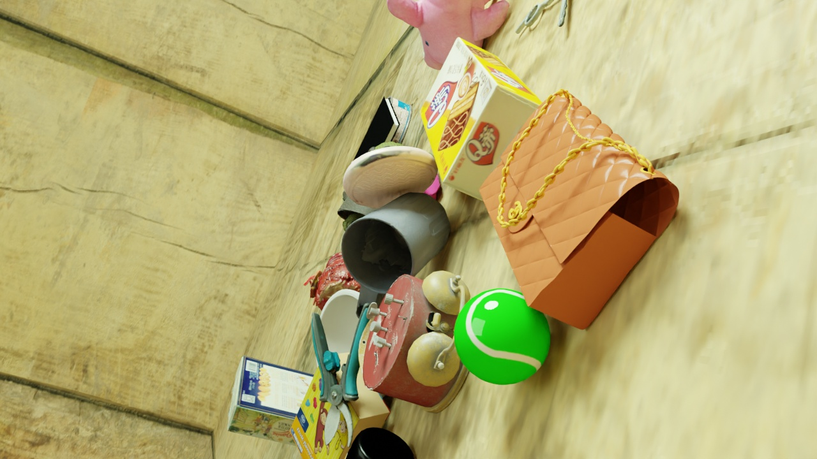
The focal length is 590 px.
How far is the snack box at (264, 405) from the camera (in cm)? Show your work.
Edges: (275, 364), (255, 437)
Real span ≈ 10.5 cm
Span in the image = sqrt((275 - 255)^2 + (437 - 364)^2) = 76 px
Distance from the camera = focal length * real span / span in the image = 590 * 10.5 / 76 = 81.5 cm
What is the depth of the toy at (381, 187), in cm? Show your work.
Edges: (338, 210), (436, 171)
Real span ≈ 15.7 cm
Span in the image = sqrt((436 - 338)^2 + (210 - 171)^2) = 105 px
Distance from the camera = focal length * real span / span in the image = 590 * 15.7 / 105 = 88.2 cm
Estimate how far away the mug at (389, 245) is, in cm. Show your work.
Edges: (348, 272), (445, 212)
Real span ≈ 12.5 cm
Span in the image = sqrt((445 - 348)^2 + (272 - 212)^2) = 114 px
Distance from the camera = focal length * real span / span in the image = 590 * 12.5 / 114 = 64.7 cm
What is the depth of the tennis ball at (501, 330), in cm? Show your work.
Edges: (453, 336), (550, 336)
Real span ≈ 6.6 cm
Span in the image = 550 - 453 = 97 px
Distance from the camera = focal length * real span / span in the image = 590 * 6.6 / 97 = 40.1 cm
